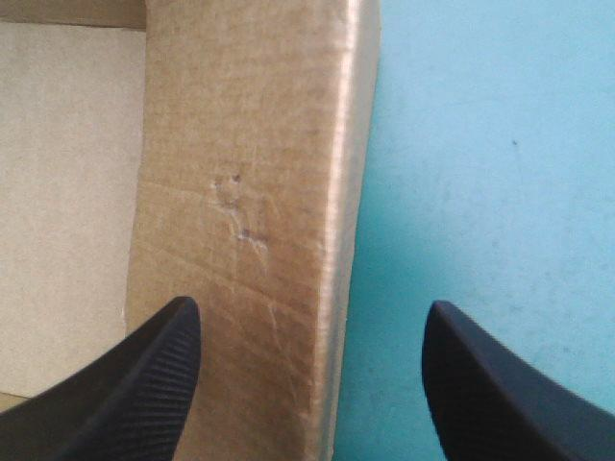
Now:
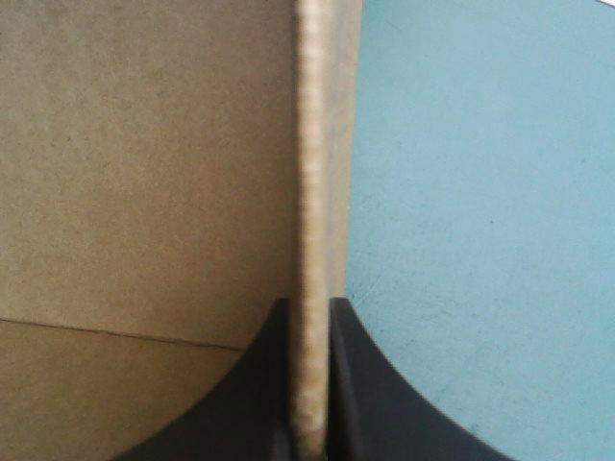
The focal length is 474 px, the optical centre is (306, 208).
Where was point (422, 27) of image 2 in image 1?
out of view
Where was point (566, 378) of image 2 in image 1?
out of view
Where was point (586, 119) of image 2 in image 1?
out of view
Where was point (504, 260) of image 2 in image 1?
[539, 200]
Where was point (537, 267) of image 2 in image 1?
[602, 195]
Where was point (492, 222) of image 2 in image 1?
[505, 138]
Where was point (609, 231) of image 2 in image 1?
out of view
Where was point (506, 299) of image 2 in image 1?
[557, 264]
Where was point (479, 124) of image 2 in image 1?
out of view
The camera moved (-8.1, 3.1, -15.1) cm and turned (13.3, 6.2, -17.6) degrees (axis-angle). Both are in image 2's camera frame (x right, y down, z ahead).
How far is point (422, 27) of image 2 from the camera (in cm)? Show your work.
In image 1: out of view, so can't triangulate
Estimated depth ≈ 39.8 cm
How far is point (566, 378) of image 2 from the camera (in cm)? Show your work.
In image 1: out of view, so can't triangulate
Estimated depth ≈ 33.5 cm
